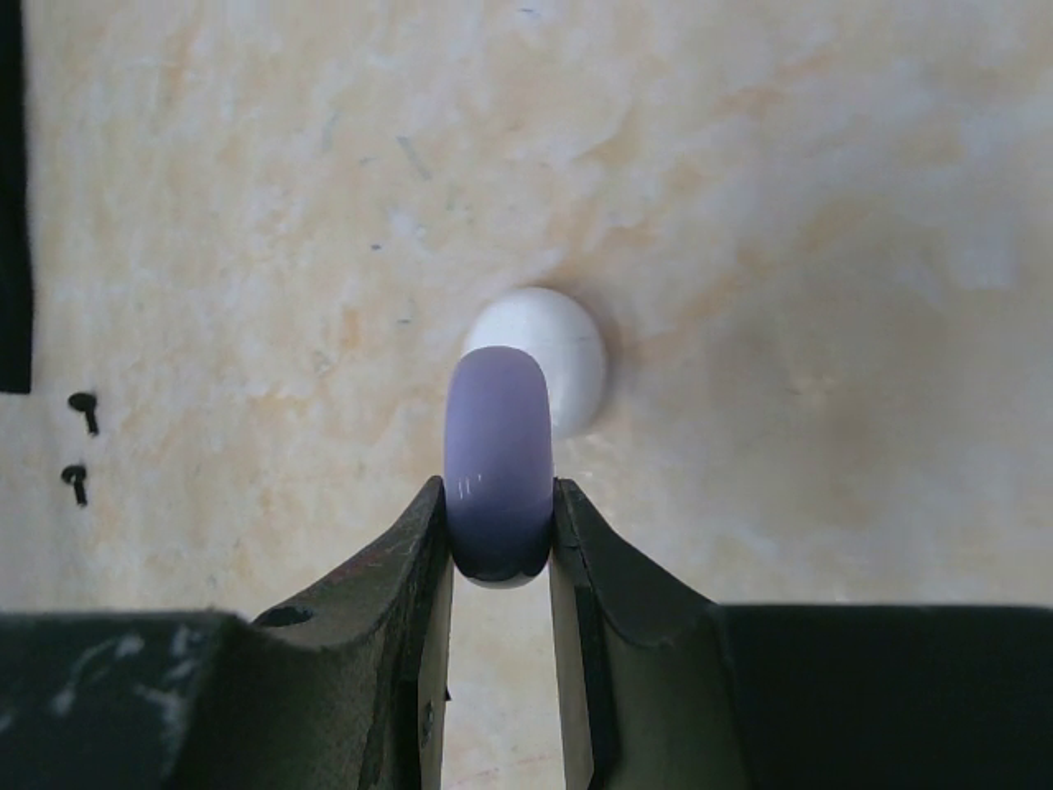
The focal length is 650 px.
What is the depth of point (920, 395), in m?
0.150
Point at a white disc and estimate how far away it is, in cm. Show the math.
Location: (538, 321)
Endpoints: (493, 302), (600, 403)
Apparent span = sqrt((600 - 493)^2 + (403 - 302)^2) = 147 px
Physical span: about 4.5 cm
Distance from the camera = focal length * physical span / apparent span = 650 * 4.5 / 147 = 19.9 cm
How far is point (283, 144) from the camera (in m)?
0.294
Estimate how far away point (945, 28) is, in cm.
14.1
